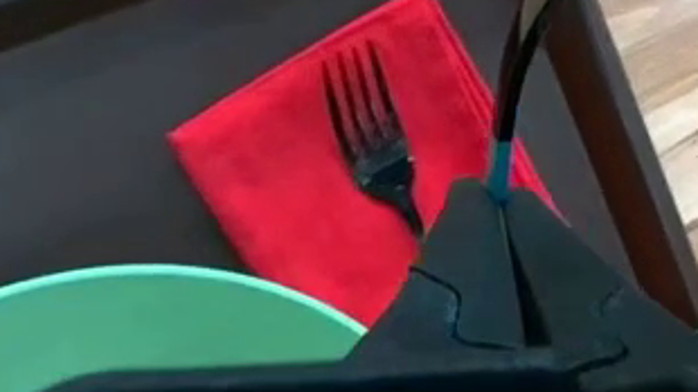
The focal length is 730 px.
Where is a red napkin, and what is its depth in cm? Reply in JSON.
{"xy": [320, 239], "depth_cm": 27.8}
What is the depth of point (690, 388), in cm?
4.3
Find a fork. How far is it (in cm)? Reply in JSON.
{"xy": [361, 102], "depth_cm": 28.2}
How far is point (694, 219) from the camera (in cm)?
34.2
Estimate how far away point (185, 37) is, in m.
0.27
